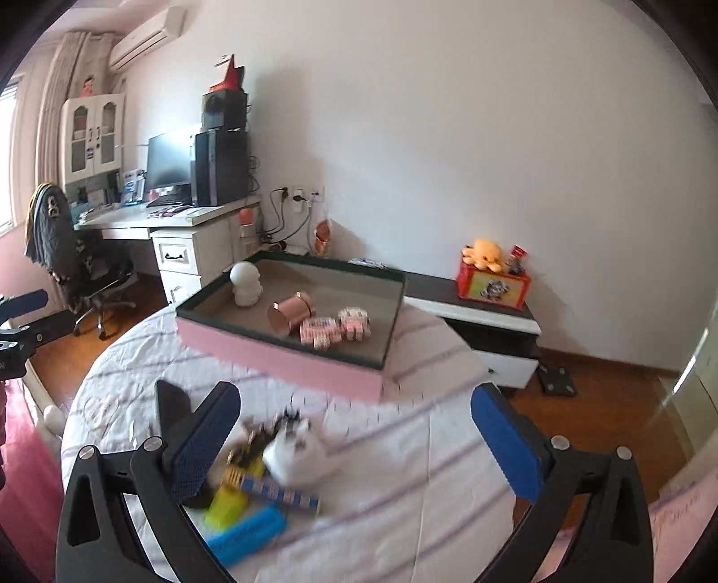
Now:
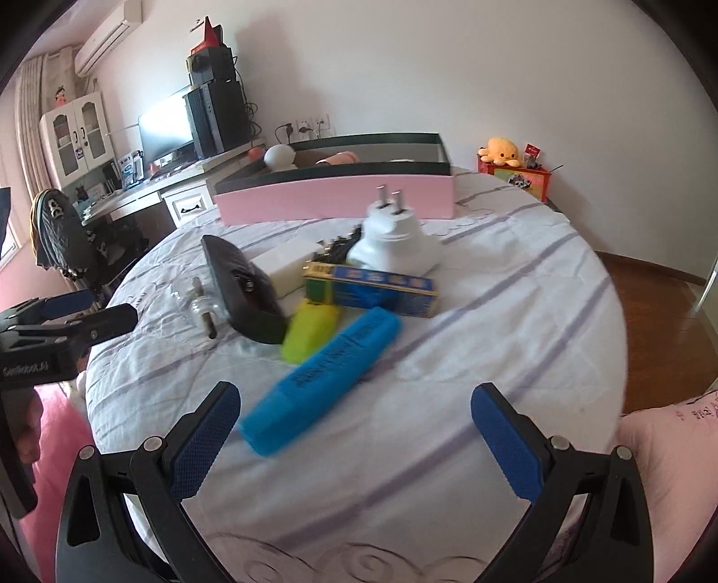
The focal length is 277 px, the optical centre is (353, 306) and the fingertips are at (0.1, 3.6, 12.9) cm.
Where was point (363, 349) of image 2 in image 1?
[254, 539]
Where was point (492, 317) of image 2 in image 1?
[359, 534]
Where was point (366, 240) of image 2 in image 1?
[274, 456]
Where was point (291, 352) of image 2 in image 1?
[211, 523]
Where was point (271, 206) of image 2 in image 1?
[221, 347]
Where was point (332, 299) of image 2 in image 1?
[241, 492]
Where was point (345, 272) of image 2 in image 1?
[250, 485]
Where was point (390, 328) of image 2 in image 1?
[277, 527]
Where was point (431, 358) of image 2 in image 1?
[302, 553]
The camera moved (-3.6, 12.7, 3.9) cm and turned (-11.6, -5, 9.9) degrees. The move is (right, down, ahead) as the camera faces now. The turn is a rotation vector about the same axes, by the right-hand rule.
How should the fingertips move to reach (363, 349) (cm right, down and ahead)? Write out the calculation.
Same point in image 1: (254, 539)
Lens distortion: too large to triangulate
Estimated depth ≈ 13.8 cm
Right of the camera = (x − centre x) × depth ÷ focal length = (363 − 353) × 13.8 ÷ 277 = 0.5 cm
Down from the camera = (y − centre y) × depth ÷ focal length = (349 − 306) × 13.8 ÷ 277 = 2.1 cm
From the fingertips = (right, down, depth) − fingertips = (0.5, 2.1, 13.8) − (0.1, 3.6, 12.9) = (0.4, -1.5, 0.9) cm
Between the fingers? maybe
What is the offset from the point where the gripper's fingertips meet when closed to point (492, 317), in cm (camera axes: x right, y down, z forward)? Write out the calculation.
Same point in image 1: (359, 534)
Lens distortion: too large to triangulate
Estimated depth ≈ 15.1 cm
Right of the camera ≈ 8.3 cm
Down from the camera ≈ 0.7 cm
From the fingertips = (right, down, depth) − fingertips = (8.3, 0.7, 15.1) − (0.1, 3.6, 12.9) = (8.2, -2.9, 2.2) cm
Between the fingers? no
